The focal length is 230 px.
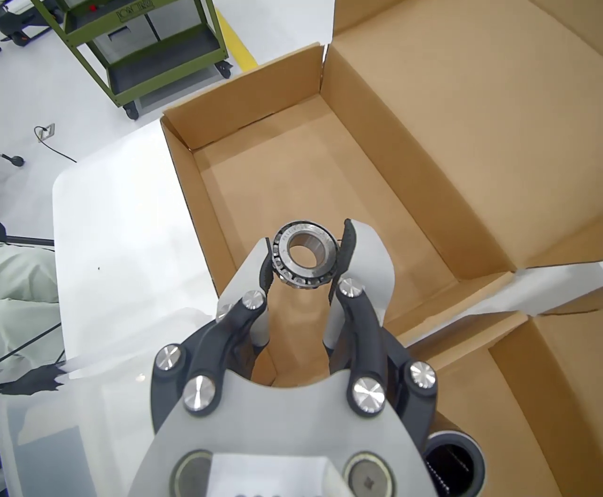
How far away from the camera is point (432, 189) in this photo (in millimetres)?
202

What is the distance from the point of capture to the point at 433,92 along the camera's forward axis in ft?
0.675

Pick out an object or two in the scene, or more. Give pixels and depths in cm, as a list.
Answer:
- steel roller bearing (305, 258): 24.0 cm

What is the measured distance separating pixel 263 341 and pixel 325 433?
4.7 centimetres

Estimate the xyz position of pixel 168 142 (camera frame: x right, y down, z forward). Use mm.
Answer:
(-141, -104, 243)

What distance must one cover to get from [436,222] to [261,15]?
1.942 metres

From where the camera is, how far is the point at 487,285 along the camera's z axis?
158mm

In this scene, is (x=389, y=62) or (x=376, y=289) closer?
(x=376, y=289)

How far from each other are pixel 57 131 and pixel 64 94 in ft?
1.165

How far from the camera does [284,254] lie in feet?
0.375

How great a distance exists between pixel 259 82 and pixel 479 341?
33.1 cm

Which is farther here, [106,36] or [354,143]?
[106,36]

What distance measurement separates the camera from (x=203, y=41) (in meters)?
1.155

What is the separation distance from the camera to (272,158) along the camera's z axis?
0.289 metres

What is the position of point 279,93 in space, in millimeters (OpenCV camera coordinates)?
(-23, -186, 288)

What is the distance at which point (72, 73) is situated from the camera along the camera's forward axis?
56.79 inches

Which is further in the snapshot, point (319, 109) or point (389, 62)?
point (319, 109)

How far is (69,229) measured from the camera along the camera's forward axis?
0.301m
